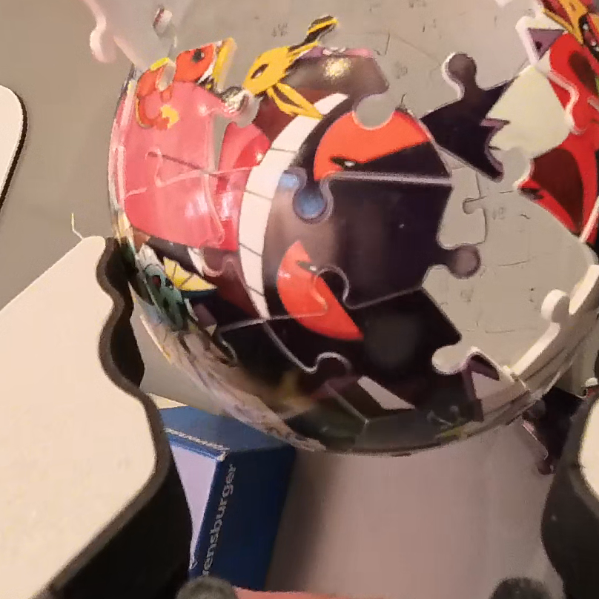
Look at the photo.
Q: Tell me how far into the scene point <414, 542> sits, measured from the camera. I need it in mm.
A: 202 mm
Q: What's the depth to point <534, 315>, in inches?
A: 3.9 in
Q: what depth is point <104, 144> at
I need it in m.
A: 0.303 m
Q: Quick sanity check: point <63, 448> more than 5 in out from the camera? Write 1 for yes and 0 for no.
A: 0
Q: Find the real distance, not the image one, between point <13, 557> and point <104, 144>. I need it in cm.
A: 26.4 cm
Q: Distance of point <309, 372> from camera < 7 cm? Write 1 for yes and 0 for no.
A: 0
